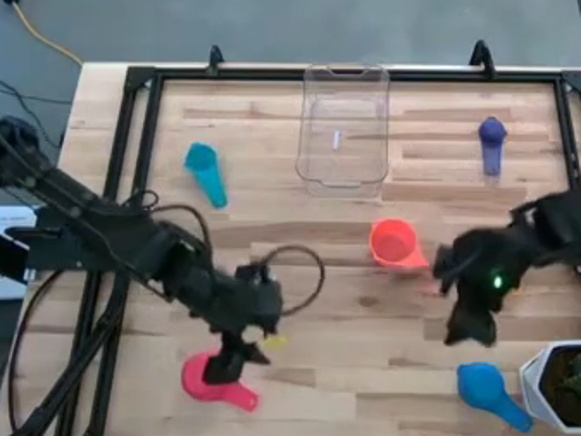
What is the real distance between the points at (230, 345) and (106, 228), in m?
0.228
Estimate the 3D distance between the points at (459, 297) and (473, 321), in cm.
12.1
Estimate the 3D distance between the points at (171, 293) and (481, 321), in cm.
38.9
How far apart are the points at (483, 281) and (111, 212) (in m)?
0.489
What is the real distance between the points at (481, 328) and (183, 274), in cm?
37.8
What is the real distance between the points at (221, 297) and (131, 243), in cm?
12.6
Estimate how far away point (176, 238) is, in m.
0.664
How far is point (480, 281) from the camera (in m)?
0.754
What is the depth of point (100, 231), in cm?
64.7
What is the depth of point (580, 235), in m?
0.675
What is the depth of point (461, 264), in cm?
75.6
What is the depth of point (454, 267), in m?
0.736
